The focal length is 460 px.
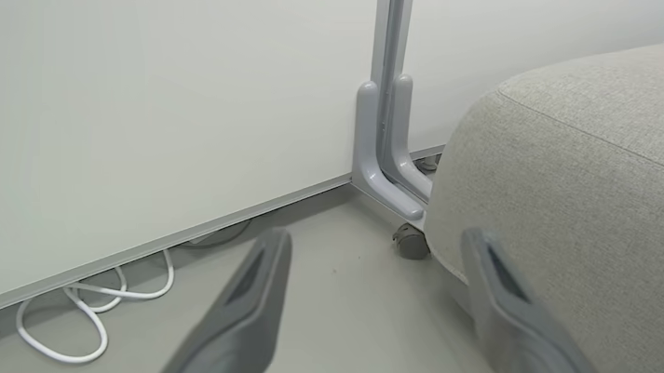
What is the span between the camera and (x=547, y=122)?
416mm

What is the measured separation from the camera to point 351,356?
1.887 feet

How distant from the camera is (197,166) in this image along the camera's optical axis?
62.5 cm

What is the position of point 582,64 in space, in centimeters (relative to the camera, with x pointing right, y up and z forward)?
(29.0, 14.3, 50.0)

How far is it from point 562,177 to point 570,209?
0.03 meters

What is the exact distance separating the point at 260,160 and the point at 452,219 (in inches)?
11.79

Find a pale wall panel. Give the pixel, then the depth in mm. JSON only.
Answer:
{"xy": [74, 74], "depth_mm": 496}

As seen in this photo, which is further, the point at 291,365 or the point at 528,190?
the point at 291,365

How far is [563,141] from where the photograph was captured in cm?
39.6

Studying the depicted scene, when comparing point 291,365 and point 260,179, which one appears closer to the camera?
point 291,365

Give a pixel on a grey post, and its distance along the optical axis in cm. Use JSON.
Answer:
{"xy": [386, 148], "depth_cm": 82.7}

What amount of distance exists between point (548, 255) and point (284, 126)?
0.41 meters

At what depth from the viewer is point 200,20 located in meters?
0.54

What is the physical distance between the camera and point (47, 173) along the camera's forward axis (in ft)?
1.72

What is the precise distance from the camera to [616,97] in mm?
408

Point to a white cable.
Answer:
(92, 307)

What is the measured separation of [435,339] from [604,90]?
37.5cm

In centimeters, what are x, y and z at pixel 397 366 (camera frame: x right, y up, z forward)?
(8.3, -22.9, 56.2)

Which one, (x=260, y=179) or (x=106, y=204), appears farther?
(x=260, y=179)

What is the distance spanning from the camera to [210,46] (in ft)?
1.85
